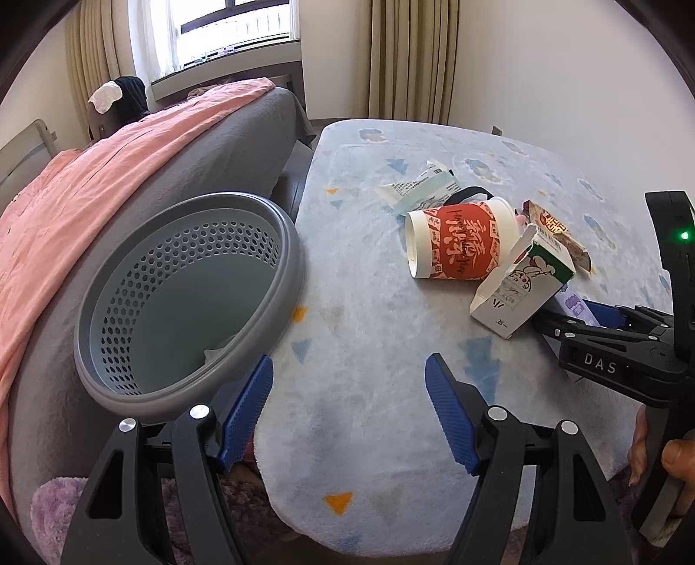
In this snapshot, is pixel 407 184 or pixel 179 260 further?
pixel 179 260

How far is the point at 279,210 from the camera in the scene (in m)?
0.250

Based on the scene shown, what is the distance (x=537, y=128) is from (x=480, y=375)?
115.0cm

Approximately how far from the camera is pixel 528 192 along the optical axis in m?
0.328

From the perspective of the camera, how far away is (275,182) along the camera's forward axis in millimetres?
784

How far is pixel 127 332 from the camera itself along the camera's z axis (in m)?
0.250

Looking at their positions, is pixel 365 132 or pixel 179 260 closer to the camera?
pixel 179 260

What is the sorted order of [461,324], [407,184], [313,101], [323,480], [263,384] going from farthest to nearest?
1. [313,101]
2. [407,184]
3. [461,324]
4. [323,480]
5. [263,384]

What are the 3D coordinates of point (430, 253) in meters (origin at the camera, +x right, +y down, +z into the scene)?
(0.057, -0.030, 0.180)

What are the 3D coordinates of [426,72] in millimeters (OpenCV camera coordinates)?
(522, -1516, 1278)

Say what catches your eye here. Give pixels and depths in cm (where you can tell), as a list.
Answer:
- table (369, 131): 45.7 cm
- pink blanket (87, 196)
- green-and-white carton (521, 283): 14.5 cm
- grey bin (187, 304): 35.3 cm
- red paper cup (461, 239): 17.3 cm

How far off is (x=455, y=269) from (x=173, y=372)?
401 mm

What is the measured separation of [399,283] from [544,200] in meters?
0.318

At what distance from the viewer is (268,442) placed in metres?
0.139

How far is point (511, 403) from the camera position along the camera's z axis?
14.9cm

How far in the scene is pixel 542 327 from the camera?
15.9cm

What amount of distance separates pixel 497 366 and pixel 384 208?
7.75 inches

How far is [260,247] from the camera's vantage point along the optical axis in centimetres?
31.1
